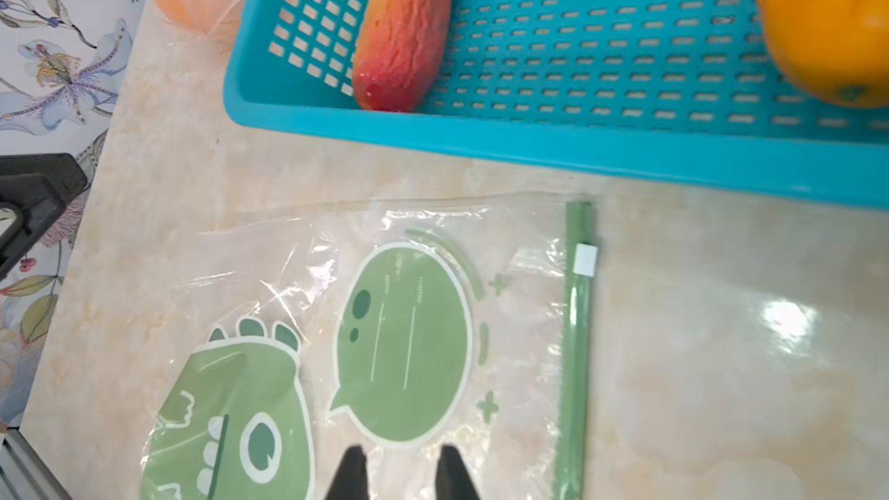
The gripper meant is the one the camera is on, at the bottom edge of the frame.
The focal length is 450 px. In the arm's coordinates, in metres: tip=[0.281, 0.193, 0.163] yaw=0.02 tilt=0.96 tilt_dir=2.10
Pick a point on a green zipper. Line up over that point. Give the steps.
Green zipper: pixel (568, 465)
Spot straight below the gripper: (595, 432)
Gap right in the picture ≈ -0.014 m
Gap up in the picture ≈ -0.014 m
Picture right, in the arm's axes = (cos(yaw), sin(yaw)) = (cos(0.02), sin(0.02)) = (1.000, 0.020)
Picture up, in the arm's axes = (-sin(yaw), cos(yaw)) = (-0.020, 1.000)
Move = gap right × picture right + gap up × picture up = -0.014 × (1.000, 0.020) + (-0.014) × (-0.020, 1.000) = (-0.014, -0.014) m
New position = tip + move = (0.281, 0.193) + (-0.014, -0.014) = (0.267, 0.179) m
Length of the move = √((-0.014)² + (-0.014)²) = 0.01980 m
Already lined up (within 0.02 m)? 0.01980 < 0.02, so yes
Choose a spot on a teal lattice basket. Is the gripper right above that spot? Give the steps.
Teal lattice basket: pixel (609, 69)
Spot straight below the gripper: (595, 432)
Gap right in the picture ≈ 0.030 m
Gap up in the picture ≈ 0.168 m
Picture right, in the arm's axes = (cos(yaw), sin(yaw)) = (cos(0.02), sin(0.02)) = (1.000, 0.020)
Picture up, in the arm's axes = (-sin(yaw), cos(yaw)) = (-0.020, 1.000)
Move = gap right × picture right + gap up × picture up = 0.030 × (1.000, 0.020) + 0.168 × (-0.020, 1.000) = (0.027, 0.169) m
New position = tip + move = (0.281, 0.193) + (0.027, 0.169) = (0.308, 0.362) m
Length of the move = √(0.027² + 0.169²) = 0.171 m
Lined up (within 0.02 m)? 0.171 ≥ 0.02, so no
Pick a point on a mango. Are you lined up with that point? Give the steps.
Mango: pixel (407, 15)
Spot straight below the gripper: (595, 432)
Gap right in the picture ≈ -0.068 m
Gap up in the picture ≈ 0.215 m
Picture right, in the arm's axes = (cos(yaw), sin(yaw)) = (cos(0.02), sin(0.02)) = (1.000, 0.020)
Picture up, in the arm's axes = (-sin(yaw), cos(yaw)) = (-0.020, 1.000)
Move = gap right × picture right + gap up × picture up = -0.068 × (1.000, 0.020) + 0.215 × (-0.020, 1.000) = (-0.072, 0.214) m
New position = tip + move = (0.281, 0.193) + (-0.072, 0.214) = (0.209, 0.407) m
Length of the move = √((-0.072)² + 0.214²) = 0.226 m
Lined up (within 0.02 m)? 0.226 ≥ 0.02, so no
